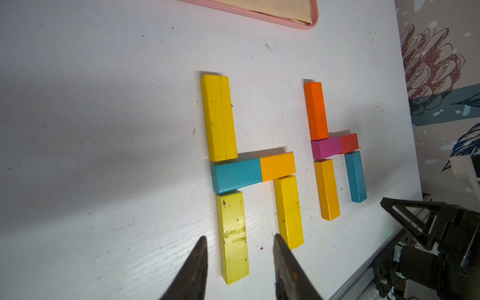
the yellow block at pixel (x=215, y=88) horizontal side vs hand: Left.
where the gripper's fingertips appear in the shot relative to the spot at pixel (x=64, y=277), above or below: Above.
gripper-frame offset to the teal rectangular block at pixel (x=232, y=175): 0.7 cm to the left, 2.5 cm down, 9.4 cm forward.
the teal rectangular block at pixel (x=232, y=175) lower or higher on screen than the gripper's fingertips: Higher.
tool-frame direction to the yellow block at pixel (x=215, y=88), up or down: Up.
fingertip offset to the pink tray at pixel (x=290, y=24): 8.2 cm to the right, 13.0 cm up, 25.5 cm forward.
